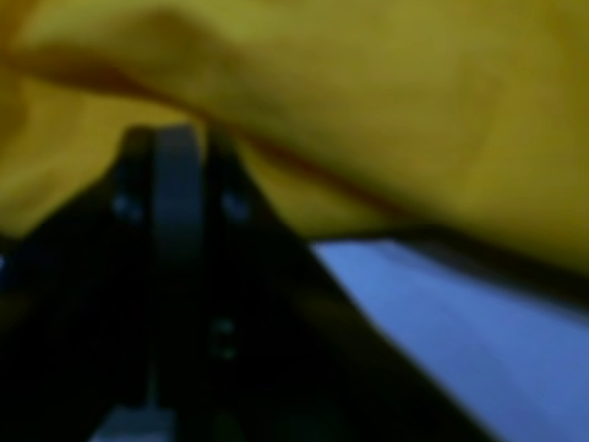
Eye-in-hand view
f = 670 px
Query: So which is further, pixel (298, 429) or pixel (49, 102)?
a: pixel (298, 429)
b: pixel (49, 102)
Result: b
Query: Give the depth of pixel (266, 32) relative to the camera.
a: 23.8 centimetres
b: 12.3 centimetres
Result: b
Query: Find the depth of pixel (115, 208).
a: 4.5 centimetres
b: 8.9 centimetres
Result: b
Query: In terms of distance to the camera, which is greater: pixel (183, 194) or pixel (17, 72)?
a: pixel (17, 72)
b: pixel (183, 194)
Result: a
Query: What depth does the camera see pixel (233, 39) at?
a: 12.3 centimetres
b: 5.9 centimetres
Result: a
Query: What's the length of the vector from pixel (49, 102) to pixel (115, 208)?
a: 10.8 centimetres
b: 21.7 centimetres
c: 5.3 centimetres
Result: c
